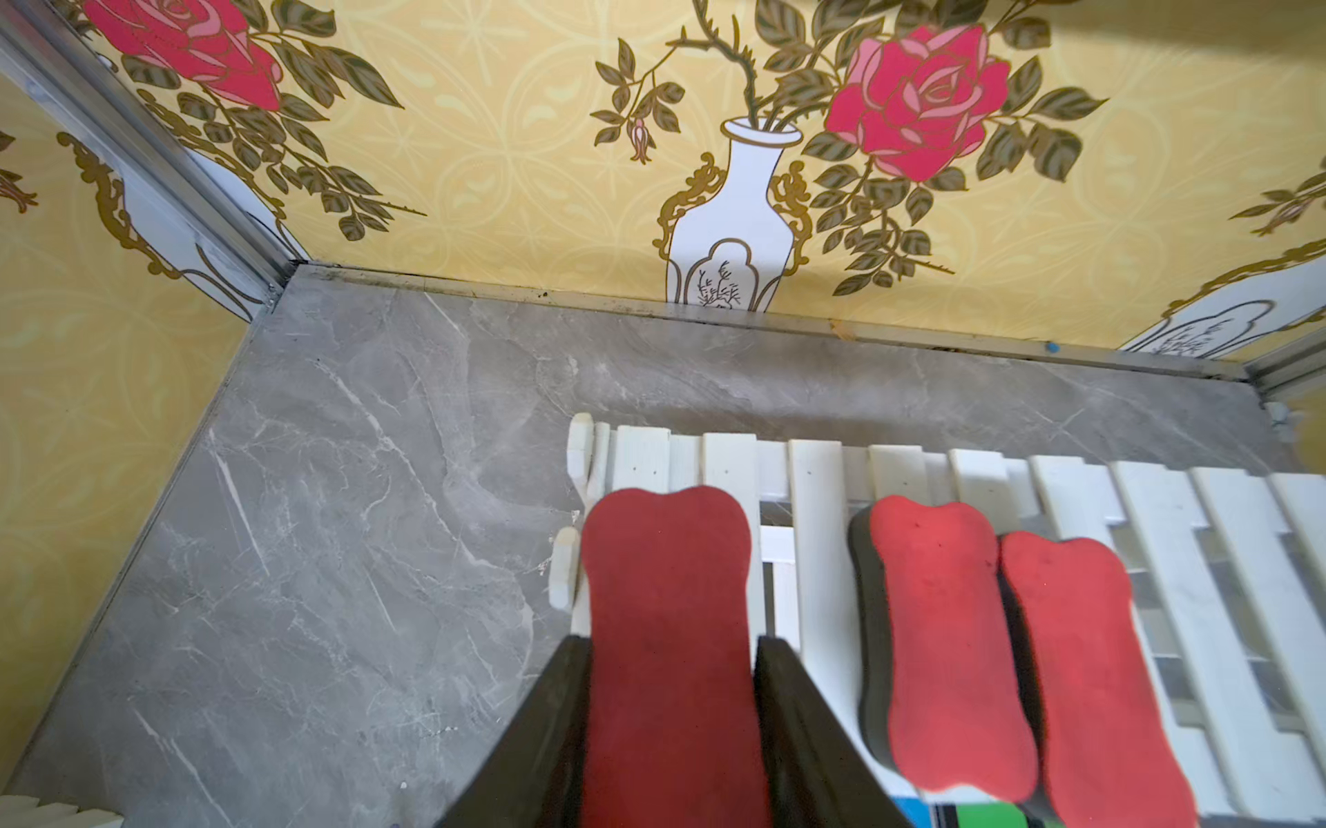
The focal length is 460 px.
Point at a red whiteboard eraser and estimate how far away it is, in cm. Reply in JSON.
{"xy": [666, 573], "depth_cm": 9.4}
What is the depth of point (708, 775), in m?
0.07
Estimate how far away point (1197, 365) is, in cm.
55.2
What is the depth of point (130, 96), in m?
0.38
